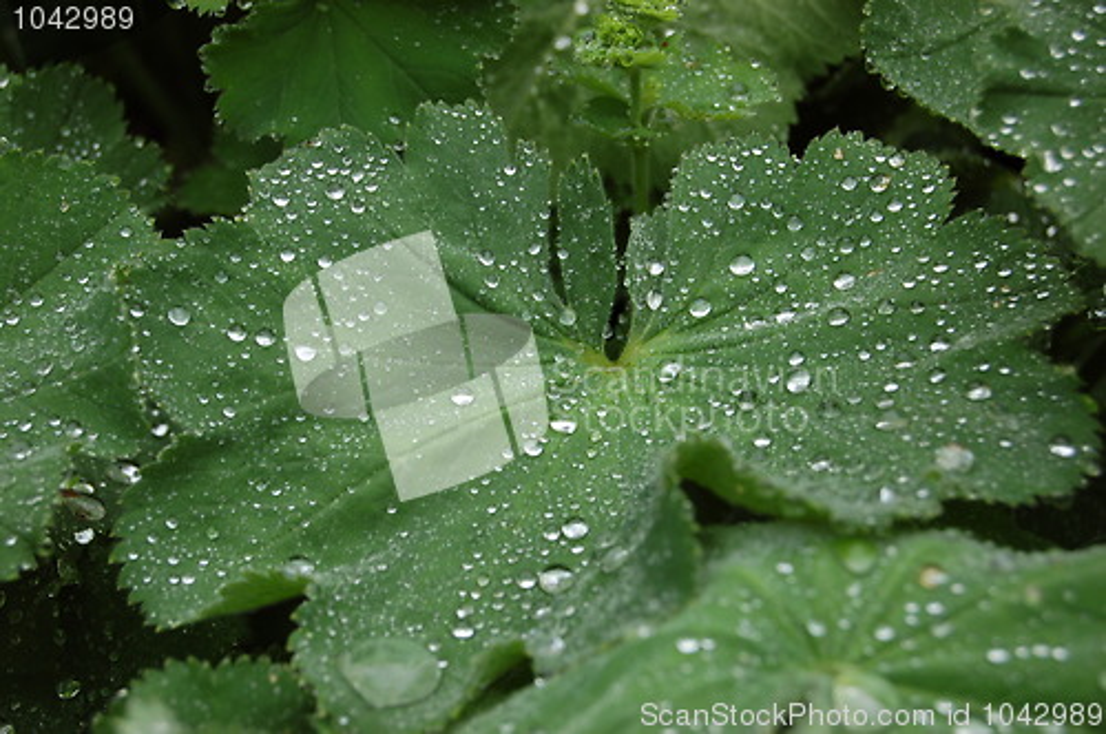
Question: Which of the tiny water bead at pixel x=390, y=670 or the plant stem is the shorter distance from the camera?
Answer: tiny water bead

